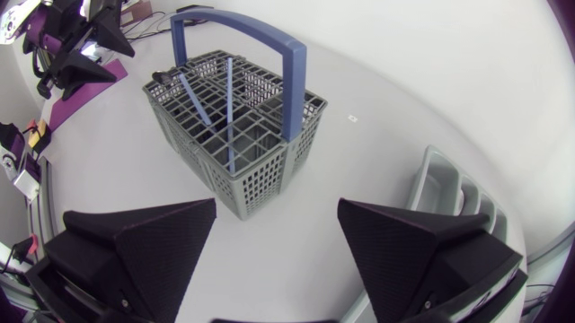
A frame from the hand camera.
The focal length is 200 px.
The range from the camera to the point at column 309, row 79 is 48.1 centimetres.
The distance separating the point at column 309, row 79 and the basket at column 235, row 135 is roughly 35.0 centimetres.
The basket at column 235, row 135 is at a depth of 19.5 centimetres.
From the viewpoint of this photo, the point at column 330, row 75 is 50.5 centimetres away.
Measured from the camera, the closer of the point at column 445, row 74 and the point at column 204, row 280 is the point at column 204, row 280.
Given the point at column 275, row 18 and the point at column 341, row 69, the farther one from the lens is the point at column 275, row 18.
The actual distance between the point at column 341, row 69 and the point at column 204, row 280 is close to 58.5 centimetres.
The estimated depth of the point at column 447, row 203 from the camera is 24.7 centimetres.
